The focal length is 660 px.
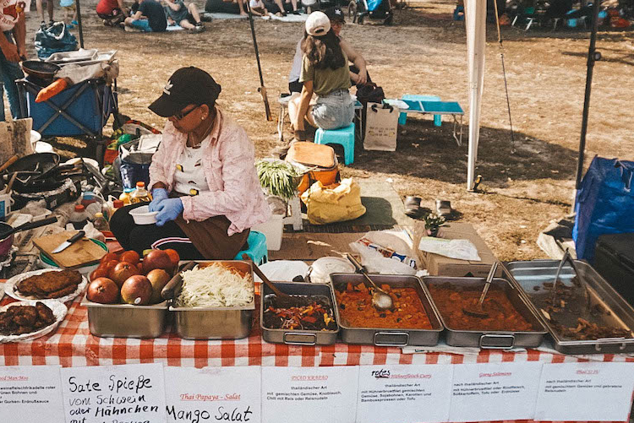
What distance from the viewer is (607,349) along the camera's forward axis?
3450mm

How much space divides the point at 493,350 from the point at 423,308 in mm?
442

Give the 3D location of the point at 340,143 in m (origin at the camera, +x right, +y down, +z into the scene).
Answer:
(0.28, -0.84, 8.19)

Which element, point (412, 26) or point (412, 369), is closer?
point (412, 369)

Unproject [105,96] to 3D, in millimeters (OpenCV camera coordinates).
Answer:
(-2544, -1379, 7778)

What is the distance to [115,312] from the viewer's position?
3262 mm

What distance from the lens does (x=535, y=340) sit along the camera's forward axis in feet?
11.3

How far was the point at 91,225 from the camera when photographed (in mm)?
5079

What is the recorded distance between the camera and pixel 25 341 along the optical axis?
3277 mm

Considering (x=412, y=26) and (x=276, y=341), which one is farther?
(x=412, y=26)

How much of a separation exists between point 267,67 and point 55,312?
10.6m

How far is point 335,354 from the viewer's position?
3397 mm

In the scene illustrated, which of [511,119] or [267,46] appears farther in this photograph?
[267,46]

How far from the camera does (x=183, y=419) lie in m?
3.51

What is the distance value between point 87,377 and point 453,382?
1940mm

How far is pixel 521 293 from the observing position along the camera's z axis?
3.77 m

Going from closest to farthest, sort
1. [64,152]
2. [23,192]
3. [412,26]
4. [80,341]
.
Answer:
[80,341] → [23,192] → [64,152] → [412,26]

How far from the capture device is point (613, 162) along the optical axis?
18.3ft

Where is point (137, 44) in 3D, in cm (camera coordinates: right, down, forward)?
(-424, -394, 1533)

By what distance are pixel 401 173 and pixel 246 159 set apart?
4240 millimetres

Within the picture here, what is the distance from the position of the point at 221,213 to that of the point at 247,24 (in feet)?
51.3

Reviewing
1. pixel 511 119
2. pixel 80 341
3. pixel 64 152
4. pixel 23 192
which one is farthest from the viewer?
pixel 511 119

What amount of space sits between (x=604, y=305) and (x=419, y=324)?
47.1 inches
